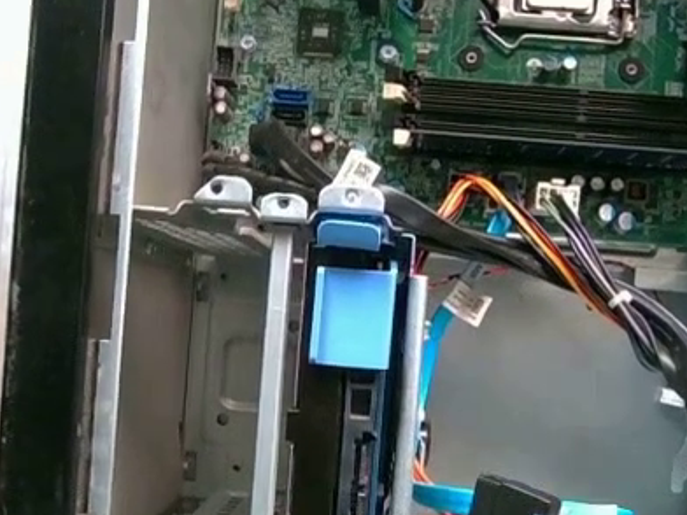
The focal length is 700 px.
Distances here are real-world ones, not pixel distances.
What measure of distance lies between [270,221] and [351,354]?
4.1 cm

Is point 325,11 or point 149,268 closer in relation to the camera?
point 149,268

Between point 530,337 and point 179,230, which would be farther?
point 530,337

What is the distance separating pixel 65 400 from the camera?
0.167 meters

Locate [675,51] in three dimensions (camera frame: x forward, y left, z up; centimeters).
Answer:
(32.6, -15.5, 9.6)

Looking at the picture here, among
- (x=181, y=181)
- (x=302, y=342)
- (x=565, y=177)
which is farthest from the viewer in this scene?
(x=565, y=177)

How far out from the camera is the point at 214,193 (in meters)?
0.190

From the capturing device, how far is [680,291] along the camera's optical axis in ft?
1.066

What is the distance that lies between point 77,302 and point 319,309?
0.196 ft

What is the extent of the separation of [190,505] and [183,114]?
177 mm

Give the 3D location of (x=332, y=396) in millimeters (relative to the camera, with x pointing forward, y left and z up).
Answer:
(186, 3, -38)

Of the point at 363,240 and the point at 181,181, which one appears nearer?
the point at 363,240

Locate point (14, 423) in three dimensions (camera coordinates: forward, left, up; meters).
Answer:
(0.167, 0.080, -0.040)

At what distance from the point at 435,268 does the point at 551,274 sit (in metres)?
0.046

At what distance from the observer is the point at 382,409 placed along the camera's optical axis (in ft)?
0.614

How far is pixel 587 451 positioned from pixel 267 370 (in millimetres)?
212

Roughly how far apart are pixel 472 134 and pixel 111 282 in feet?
0.573

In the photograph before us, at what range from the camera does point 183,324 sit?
324 mm

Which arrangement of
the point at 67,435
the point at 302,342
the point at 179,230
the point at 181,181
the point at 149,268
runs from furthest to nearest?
the point at 181,181 > the point at 149,268 > the point at 179,230 > the point at 302,342 > the point at 67,435

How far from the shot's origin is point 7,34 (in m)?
0.360

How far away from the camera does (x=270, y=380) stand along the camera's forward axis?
7.30 inches

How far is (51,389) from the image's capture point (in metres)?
0.168

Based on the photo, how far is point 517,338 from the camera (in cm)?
33.7
